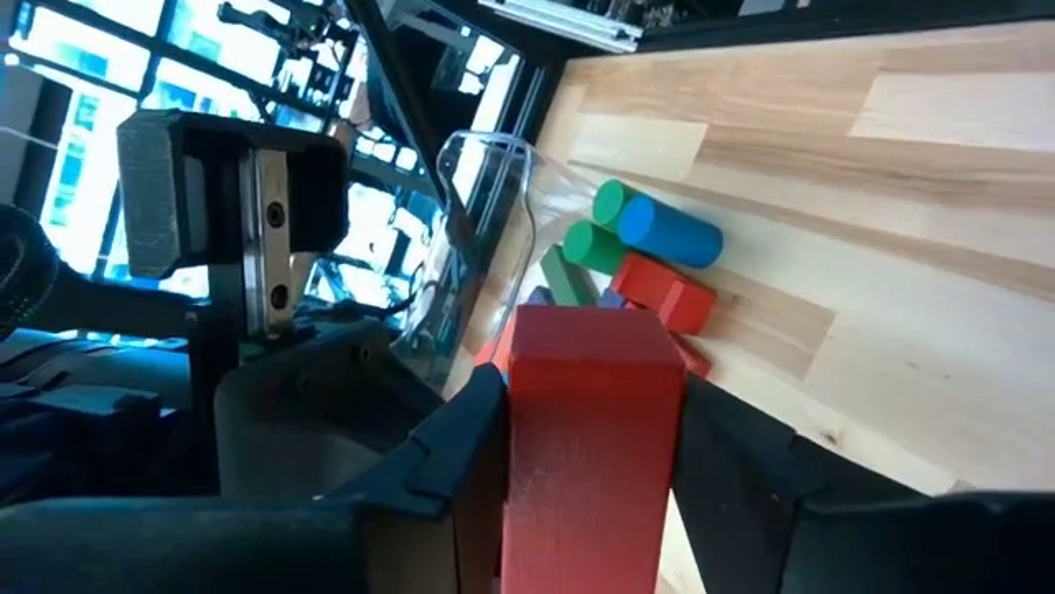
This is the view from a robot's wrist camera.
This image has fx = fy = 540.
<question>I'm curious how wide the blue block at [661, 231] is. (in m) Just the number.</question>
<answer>0.029</answer>
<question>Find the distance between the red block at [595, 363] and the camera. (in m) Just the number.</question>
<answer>0.090</answer>
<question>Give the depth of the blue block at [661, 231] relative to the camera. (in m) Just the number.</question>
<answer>0.309</answer>
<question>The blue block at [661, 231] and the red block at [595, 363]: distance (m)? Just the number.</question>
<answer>0.234</answer>
